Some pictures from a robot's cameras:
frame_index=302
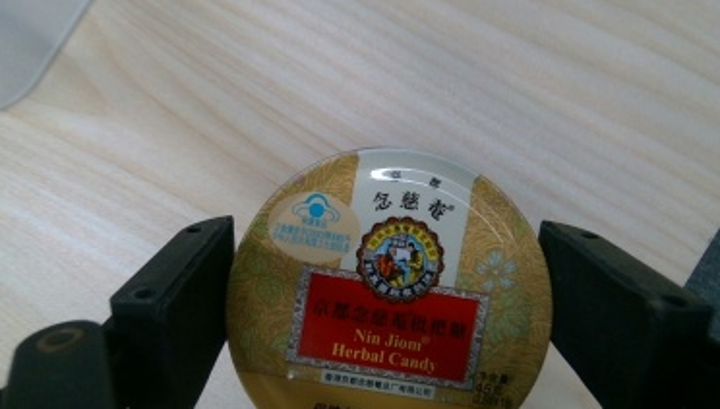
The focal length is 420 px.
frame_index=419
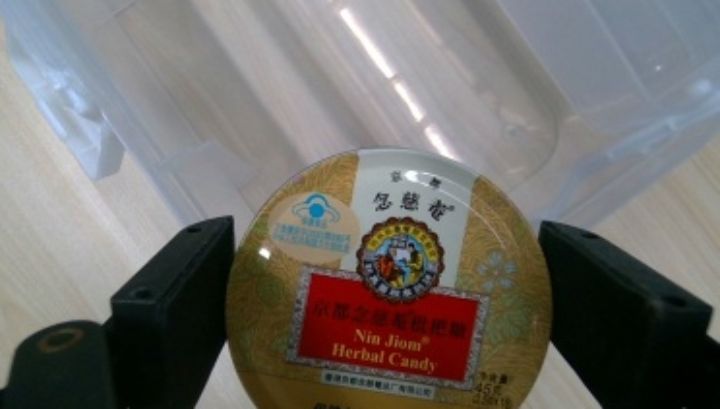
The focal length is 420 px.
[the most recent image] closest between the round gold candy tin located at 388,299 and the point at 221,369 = The round gold candy tin located at 388,299.
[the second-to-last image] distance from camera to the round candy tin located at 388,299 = 81mm.
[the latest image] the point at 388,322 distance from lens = 81mm.
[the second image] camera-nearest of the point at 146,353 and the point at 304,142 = The point at 146,353.
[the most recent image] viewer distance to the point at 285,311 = 81mm.
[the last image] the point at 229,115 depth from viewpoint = 237mm.
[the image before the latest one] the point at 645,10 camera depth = 160mm.
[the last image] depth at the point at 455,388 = 81mm.
